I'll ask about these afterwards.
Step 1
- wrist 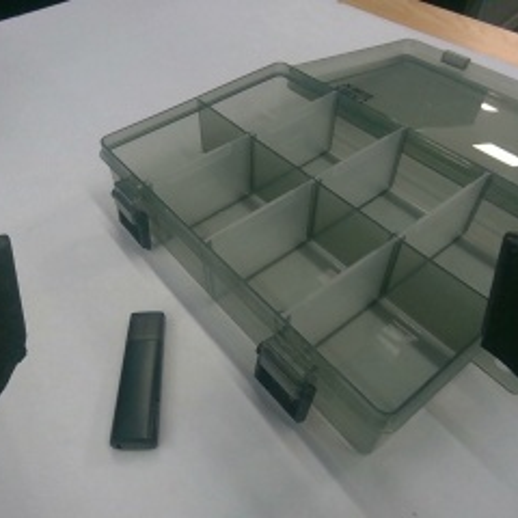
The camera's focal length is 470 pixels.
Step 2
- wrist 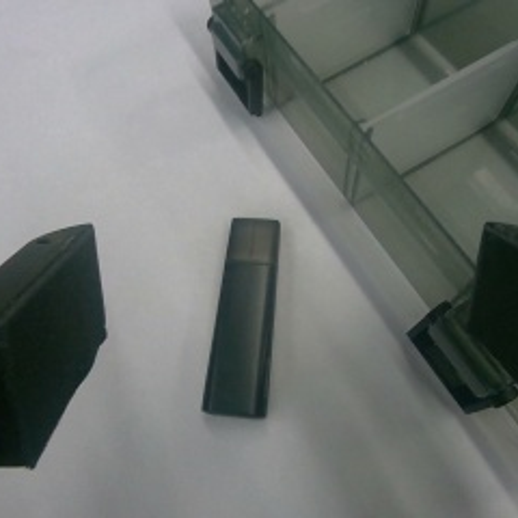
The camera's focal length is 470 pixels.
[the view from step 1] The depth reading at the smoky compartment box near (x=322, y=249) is 24.3 cm.
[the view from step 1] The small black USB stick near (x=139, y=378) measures 1.7 cm across.
